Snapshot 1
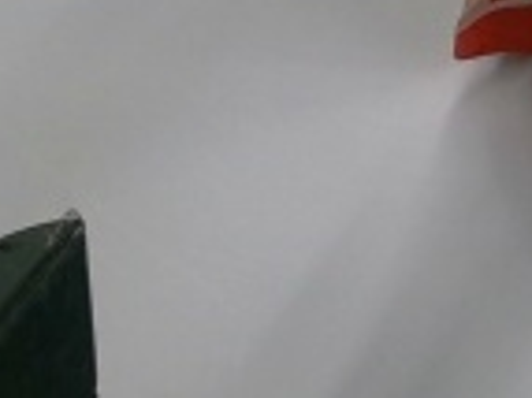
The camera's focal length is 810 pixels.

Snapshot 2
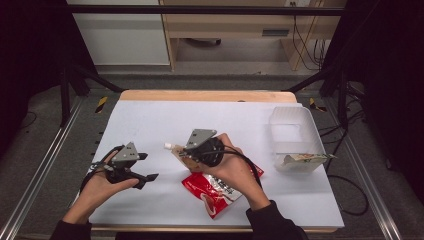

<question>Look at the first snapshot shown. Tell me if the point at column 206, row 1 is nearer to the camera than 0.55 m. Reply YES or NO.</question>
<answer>YES</answer>
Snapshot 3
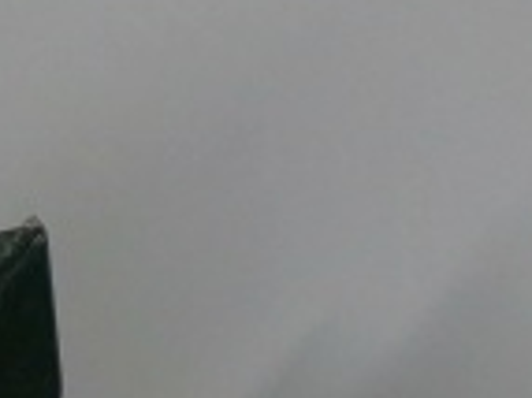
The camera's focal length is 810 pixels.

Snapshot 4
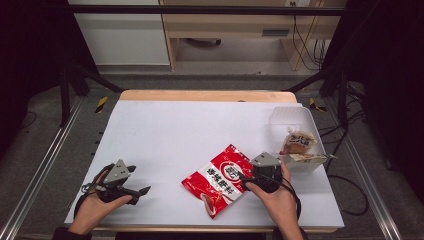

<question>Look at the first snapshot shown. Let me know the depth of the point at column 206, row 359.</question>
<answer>0.187 m</answer>
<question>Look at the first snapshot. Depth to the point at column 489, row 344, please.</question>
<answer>0.182 m</answer>
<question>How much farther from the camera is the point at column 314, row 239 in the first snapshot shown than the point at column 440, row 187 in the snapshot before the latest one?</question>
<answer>0.037 m</answer>
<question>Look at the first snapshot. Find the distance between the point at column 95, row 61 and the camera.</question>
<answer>0.236 m</answer>
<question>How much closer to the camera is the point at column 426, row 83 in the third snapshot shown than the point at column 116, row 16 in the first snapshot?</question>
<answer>0.067 m</answer>
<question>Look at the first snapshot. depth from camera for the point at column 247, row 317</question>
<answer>0.191 m</answer>
